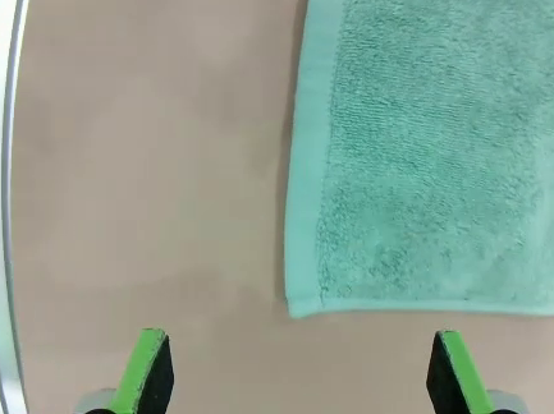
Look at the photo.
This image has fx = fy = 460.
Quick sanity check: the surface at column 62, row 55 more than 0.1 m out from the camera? Yes.
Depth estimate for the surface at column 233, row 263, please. 0.224 m.
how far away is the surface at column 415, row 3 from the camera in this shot 0.204 m.
